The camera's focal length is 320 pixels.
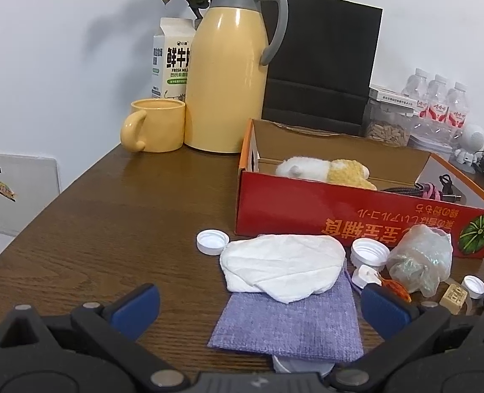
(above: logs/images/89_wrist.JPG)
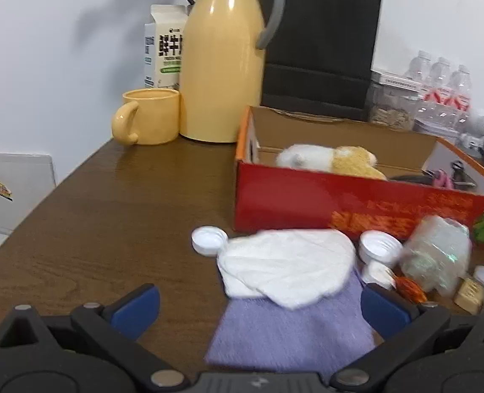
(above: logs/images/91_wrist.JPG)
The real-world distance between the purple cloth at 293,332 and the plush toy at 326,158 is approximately 223 mm.
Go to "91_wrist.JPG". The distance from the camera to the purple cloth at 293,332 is 180 mm.
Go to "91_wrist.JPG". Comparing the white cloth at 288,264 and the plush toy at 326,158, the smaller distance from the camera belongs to the white cloth.
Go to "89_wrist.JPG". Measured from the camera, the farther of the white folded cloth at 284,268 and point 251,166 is point 251,166.
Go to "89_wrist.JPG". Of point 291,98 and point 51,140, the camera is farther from point 51,140.
